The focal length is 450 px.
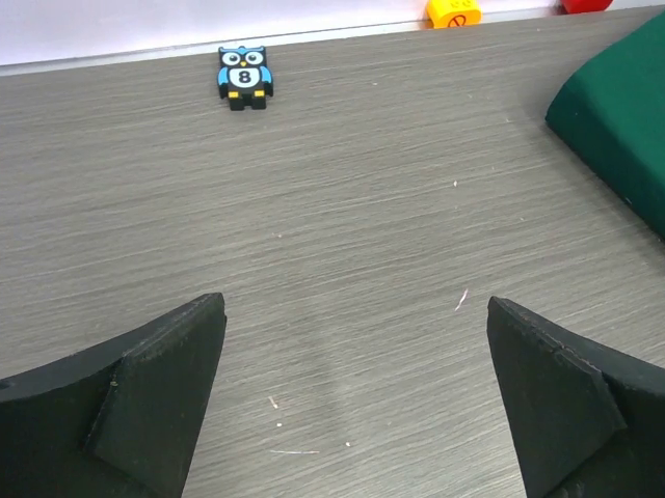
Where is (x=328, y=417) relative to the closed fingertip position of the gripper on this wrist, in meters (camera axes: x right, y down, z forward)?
(-0.010, 0.114, 0.204)

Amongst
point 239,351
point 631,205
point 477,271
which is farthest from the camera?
point 631,205

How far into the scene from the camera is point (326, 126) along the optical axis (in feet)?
1.524

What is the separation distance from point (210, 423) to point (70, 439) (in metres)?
0.295

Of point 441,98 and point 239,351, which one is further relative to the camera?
point 441,98

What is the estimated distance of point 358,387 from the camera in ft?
1.195

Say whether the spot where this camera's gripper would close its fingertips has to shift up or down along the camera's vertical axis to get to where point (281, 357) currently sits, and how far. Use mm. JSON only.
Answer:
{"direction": "down", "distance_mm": 69}

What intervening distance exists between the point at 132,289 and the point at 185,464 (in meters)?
0.291

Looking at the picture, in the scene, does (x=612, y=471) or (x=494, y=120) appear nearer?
(x=612, y=471)

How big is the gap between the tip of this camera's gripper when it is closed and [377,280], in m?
0.256

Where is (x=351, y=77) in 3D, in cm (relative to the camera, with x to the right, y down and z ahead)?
(2.2, -18.9, 49.4)

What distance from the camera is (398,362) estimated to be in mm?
375

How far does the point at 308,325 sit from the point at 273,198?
125 millimetres

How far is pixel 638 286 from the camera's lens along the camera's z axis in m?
0.422

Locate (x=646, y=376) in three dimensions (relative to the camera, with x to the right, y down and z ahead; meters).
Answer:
(0.057, 0.023, 0.077)

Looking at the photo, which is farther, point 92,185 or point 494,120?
point 494,120

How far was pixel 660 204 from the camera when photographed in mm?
407

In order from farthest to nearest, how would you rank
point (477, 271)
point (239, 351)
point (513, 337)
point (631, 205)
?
point (631, 205) > point (477, 271) > point (239, 351) > point (513, 337)

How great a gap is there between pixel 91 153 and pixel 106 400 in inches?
16.04

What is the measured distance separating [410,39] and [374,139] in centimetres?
15.5

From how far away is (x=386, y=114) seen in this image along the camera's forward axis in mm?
477

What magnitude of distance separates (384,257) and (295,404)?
0.490ft

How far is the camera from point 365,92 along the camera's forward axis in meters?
0.486

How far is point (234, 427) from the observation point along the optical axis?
345mm

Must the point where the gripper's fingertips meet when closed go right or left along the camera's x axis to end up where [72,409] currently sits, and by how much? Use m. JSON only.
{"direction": "left", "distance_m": 0.049}

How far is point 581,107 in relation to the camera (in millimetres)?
426

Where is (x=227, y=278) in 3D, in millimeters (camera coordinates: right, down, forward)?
(-90, 25, 392)
